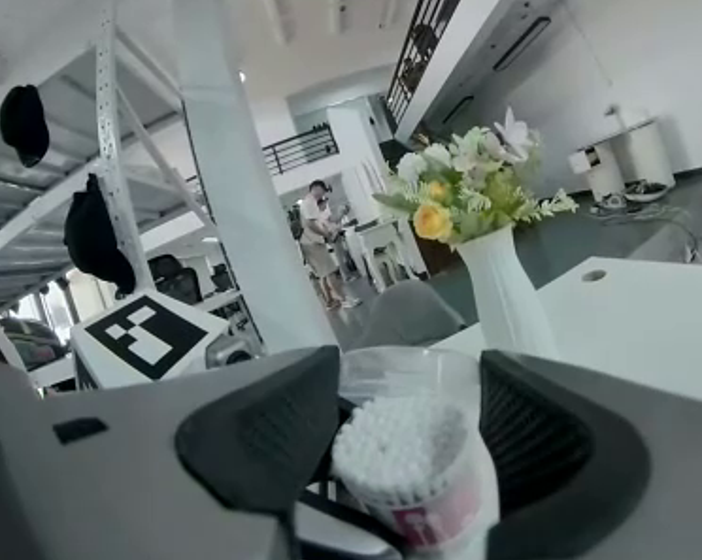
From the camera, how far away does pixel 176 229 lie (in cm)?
600.3

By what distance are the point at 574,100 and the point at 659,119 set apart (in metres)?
1.19

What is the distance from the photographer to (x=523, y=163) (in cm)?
25.3

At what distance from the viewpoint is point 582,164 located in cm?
234.4

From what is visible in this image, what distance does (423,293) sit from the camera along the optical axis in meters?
1.16

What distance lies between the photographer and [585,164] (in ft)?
7.53

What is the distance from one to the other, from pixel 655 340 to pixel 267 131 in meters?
7.07

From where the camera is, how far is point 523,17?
83.06 inches

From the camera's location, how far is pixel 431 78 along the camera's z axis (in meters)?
3.52

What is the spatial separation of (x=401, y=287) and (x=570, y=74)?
3.65 meters

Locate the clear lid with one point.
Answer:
[414,366]

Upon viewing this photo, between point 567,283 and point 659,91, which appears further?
point 659,91

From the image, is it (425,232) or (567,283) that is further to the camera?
(567,283)

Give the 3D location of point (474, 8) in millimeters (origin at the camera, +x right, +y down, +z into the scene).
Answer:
(1183, -2797, 1917)

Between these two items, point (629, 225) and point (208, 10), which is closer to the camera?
point (208, 10)

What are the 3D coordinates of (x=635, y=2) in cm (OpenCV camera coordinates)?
(263.2, -253.9, 100.7)

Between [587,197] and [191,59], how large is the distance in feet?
14.34

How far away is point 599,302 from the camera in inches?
16.49
